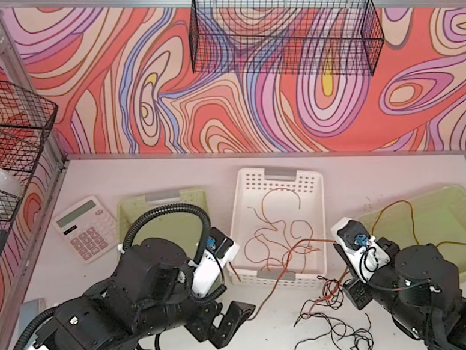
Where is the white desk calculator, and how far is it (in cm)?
(87, 225), 105.1 cm
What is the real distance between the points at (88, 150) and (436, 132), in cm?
99.2
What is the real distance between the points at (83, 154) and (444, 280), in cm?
106.5
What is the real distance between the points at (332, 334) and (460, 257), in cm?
39.2
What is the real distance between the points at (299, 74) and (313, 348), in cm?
65.1
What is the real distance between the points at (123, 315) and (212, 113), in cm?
76.9
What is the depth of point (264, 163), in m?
1.279
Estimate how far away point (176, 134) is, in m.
1.229
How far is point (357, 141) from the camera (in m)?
1.255
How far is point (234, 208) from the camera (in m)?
1.016
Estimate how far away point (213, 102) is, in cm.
115.3
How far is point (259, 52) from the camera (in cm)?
105.4
